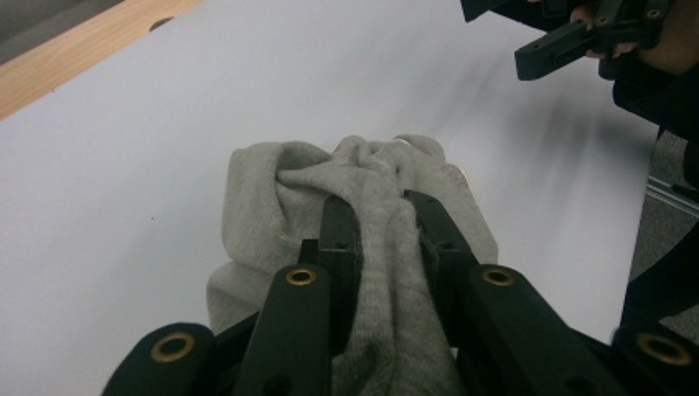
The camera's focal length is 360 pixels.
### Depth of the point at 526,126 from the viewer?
350 millimetres

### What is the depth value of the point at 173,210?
275 millimetres

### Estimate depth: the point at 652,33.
199 millimetres

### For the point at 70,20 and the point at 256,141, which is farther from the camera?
the point at 70,20

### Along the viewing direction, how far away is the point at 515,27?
434 millimetres

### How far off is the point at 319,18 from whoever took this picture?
412 millimetres

